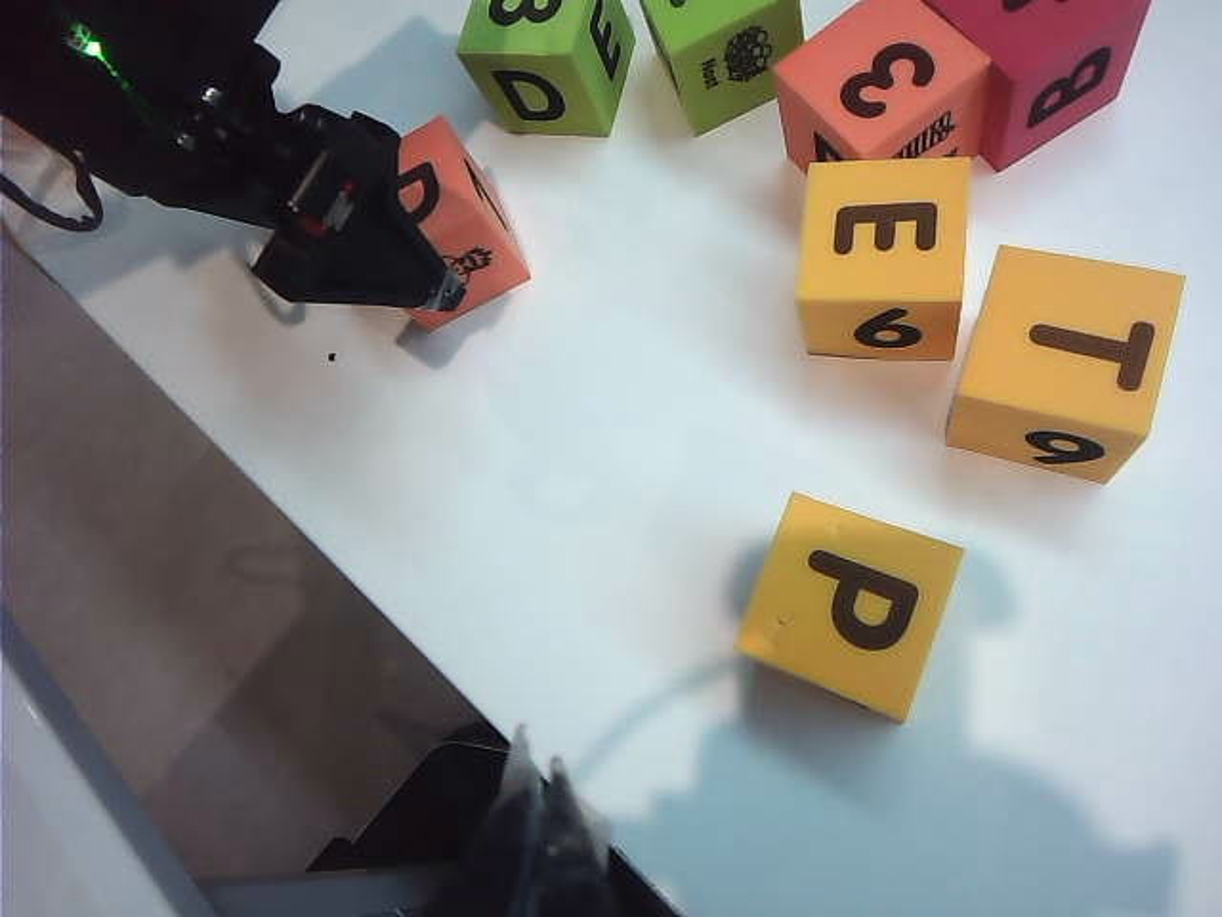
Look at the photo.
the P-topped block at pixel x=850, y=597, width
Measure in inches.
2.0 in
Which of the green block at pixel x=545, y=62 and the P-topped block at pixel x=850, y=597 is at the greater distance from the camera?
the green block
